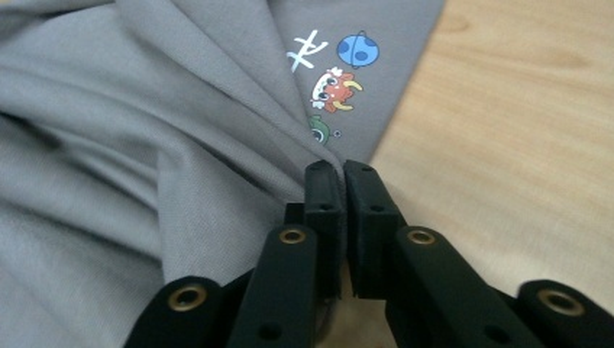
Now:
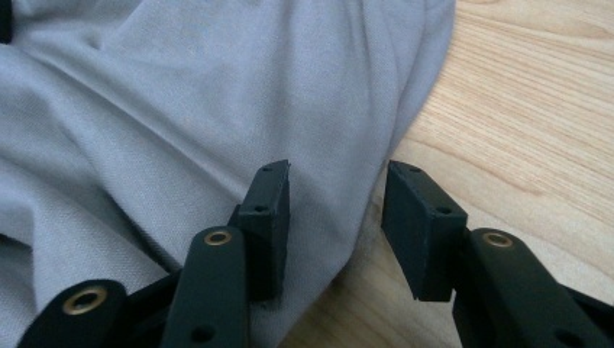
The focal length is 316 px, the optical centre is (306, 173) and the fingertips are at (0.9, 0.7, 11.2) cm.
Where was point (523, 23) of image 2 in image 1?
[494, 52]
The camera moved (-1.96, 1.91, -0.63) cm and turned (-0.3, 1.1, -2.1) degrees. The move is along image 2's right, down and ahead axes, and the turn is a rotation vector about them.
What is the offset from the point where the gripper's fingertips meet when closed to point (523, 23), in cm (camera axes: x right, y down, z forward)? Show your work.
Match in image 1: (494, 52)
Lens distortion: small
Corrected for the turn = (494, 52) rotated by (0.3, -1.1, 2.1) degrees = (491, 58)
Disparity in y = 58 - 23 = 35 px
Pixels from centre = 58 - 173 = -115 px
Depth = (focal length · move down - pixels from centre · move ahead) / disparity = (316 · 1.91 - (-115) · (-0.63)) / 35 = (603.56 - 72.45) / 35 = 531.11 / 35 = 15.2 cm
Right of the camera ≈ 10.6 cm
Down from the camera ≈ -7.3 cm
From the fingertips = (right, down, depth) - fingertips = (10.6, -7.3, 15.2) - (0.9, 0.7, 11.2) = (9.7, -8.0, 4.0) cm
Between the fingers? no
